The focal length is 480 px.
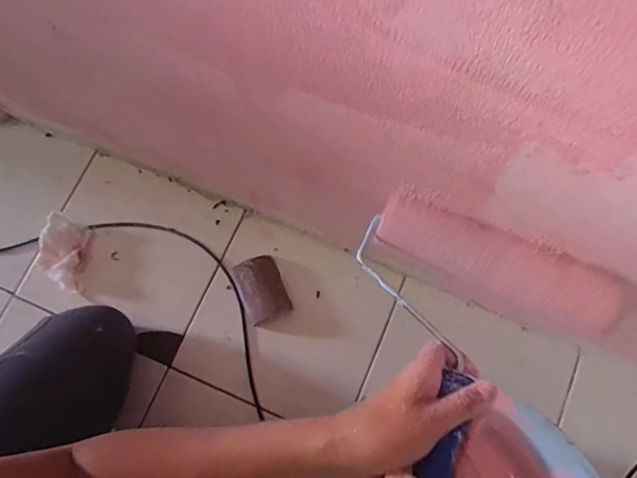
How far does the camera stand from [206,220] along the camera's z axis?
34.19 inches

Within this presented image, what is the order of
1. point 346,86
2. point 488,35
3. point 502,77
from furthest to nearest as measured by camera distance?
point 346,86
point 502,77
point 488,35

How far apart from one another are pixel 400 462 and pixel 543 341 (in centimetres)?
52.6

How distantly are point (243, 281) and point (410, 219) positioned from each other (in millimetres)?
424

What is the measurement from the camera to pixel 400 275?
2.656 feet

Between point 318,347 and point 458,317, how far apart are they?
0.239 m

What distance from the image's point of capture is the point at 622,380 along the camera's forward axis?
0.730m

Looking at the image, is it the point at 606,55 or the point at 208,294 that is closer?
the point at 606,55

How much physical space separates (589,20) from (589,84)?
0.141ft

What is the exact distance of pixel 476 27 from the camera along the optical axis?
8.86 inches

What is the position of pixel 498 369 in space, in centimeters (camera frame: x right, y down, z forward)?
(29.8, 21.6, 78.1)

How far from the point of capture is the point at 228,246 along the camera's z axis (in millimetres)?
851

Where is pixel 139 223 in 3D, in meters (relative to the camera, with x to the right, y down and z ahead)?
(-0.319, -0.028, 0.880)

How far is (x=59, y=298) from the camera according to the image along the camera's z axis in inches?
33.50

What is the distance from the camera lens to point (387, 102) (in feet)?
1.064

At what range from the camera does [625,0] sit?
17.8cm

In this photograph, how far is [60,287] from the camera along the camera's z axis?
33.37 inches

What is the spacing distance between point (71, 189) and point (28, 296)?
0.203 meters

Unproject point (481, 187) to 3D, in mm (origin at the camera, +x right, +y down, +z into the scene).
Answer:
(133, -42, 386)

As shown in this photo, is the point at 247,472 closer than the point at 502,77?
No

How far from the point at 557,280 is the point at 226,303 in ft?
1.803

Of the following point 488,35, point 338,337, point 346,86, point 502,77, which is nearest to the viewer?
point 488,35

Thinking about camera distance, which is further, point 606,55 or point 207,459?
point 207,459
